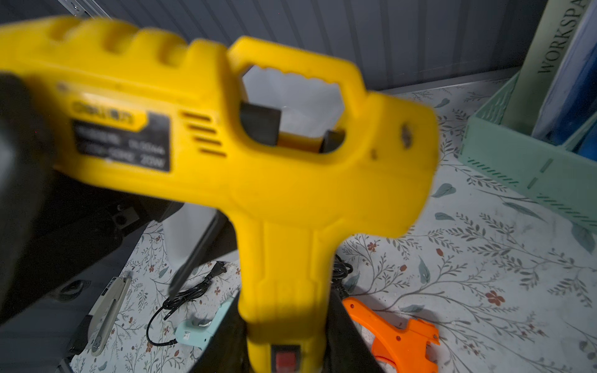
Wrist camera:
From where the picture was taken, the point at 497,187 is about 29 cm away.
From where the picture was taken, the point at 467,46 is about 38 cm away.
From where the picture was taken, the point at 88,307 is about 57 cm away.
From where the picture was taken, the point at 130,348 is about 44 cm away.
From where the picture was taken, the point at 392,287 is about 29 cm away.
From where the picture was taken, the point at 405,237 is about 31 cm away.
